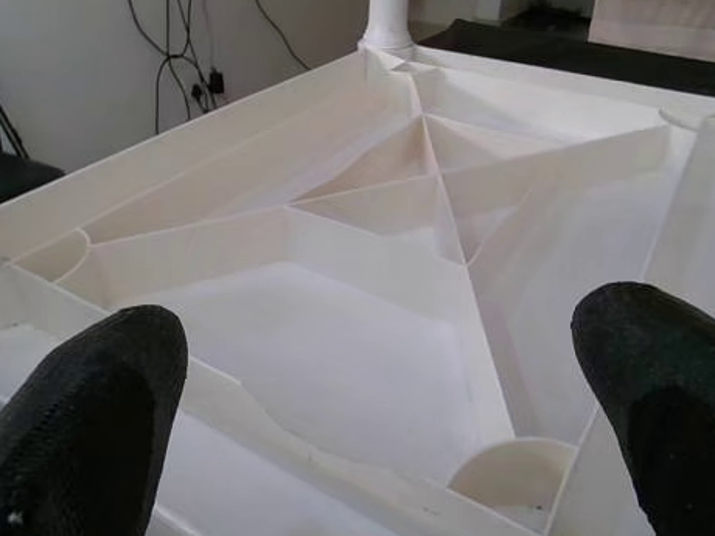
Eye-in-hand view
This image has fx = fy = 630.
Q1. Does the surface at <101, 361> appear closer to the camera than the surface at <591, 36> in this picture?
A1. Yes

Q2. Does the surface at <695, 465> appear closer to the camera than the surface at <709, 48> in this picture?
A2. Yes

Q3. Does the surface at <13, 308> appear closer to the camera than the surface at <689, 429> in this picture?
A3. No

